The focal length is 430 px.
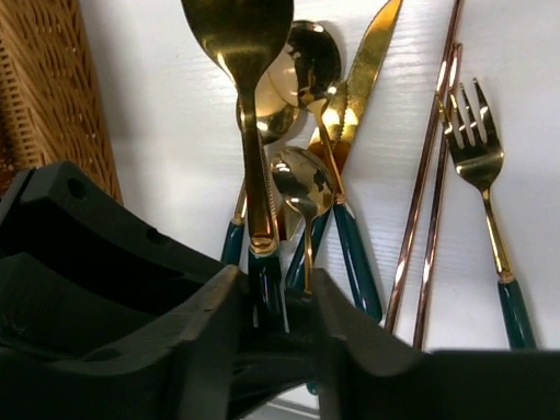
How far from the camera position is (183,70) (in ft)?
0.924

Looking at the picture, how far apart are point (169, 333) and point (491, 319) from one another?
21.3cm

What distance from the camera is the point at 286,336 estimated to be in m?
0.150

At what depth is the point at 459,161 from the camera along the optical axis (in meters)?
0.220

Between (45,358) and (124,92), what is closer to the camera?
(45,358)

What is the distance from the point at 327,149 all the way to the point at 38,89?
17.9 cm

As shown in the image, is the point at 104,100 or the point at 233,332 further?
the point at 104,100

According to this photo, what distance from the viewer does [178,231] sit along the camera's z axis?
1.076ft

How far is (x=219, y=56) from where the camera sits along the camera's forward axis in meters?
0.140

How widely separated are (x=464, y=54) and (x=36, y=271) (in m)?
0.202

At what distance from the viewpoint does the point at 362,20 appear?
224 millimetres

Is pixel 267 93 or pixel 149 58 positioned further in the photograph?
pixel 149 58

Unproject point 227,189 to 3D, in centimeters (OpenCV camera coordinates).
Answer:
(-3.6, -1.4, 29.5)

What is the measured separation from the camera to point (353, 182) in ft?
0.830

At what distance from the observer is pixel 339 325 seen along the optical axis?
3.60 inches

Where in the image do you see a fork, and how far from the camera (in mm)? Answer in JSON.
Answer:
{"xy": [238, 27], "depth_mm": 136}

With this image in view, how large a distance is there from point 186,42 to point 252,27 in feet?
0.505

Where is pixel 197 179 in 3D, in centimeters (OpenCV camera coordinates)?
(-5.7, -2.1, 30.4)
